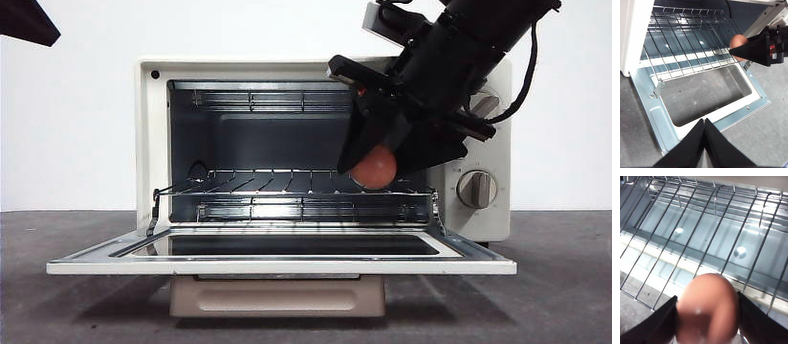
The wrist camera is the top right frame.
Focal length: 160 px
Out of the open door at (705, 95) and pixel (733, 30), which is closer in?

the open door at (705, 95)

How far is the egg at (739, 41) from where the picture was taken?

33.4 centimeters

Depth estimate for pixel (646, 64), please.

29.3 centimeters

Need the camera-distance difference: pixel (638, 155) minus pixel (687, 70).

-8.8 centimeters

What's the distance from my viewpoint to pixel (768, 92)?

49.0 centimeters

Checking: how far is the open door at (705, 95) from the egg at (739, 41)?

14.1 centimeters

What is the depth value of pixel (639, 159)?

25.2 centimeters

